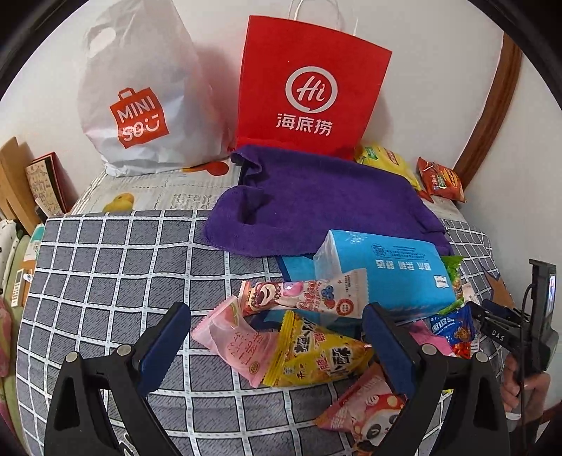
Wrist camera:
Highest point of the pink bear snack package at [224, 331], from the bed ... 2 centimeters
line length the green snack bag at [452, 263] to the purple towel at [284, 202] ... 25 centimeters
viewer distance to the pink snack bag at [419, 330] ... 19 centimeters
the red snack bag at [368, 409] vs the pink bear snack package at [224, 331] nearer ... the red snack bag
